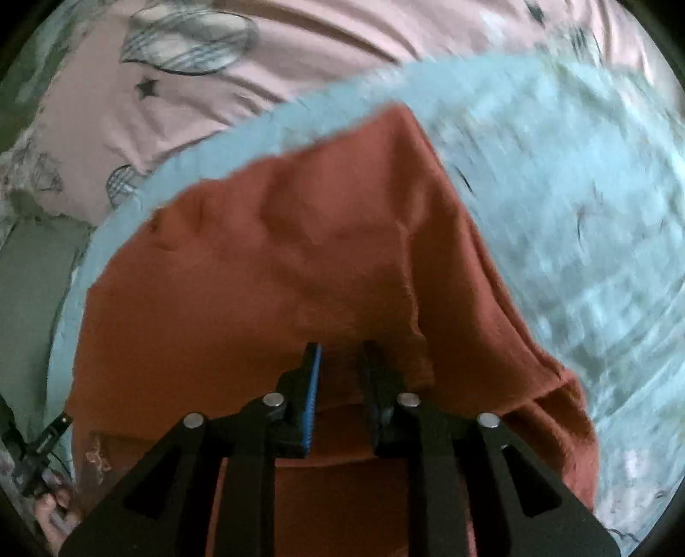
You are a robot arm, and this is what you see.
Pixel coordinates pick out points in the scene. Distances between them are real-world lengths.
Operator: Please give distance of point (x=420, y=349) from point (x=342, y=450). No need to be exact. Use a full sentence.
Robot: Point (x=342, y=450) lies at a distance from point (x=420, y=349) of about 55 millimeters.
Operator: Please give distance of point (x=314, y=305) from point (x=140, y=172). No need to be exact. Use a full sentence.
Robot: Point (x=140, y=172) lies at a distance from point (x=314, y=305) of about 457 millimeters.
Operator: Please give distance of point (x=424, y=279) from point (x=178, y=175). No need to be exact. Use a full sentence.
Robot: Point (x=178, y=175) lies at a distance from point (x=424, y=279) of about 357 millimeters.
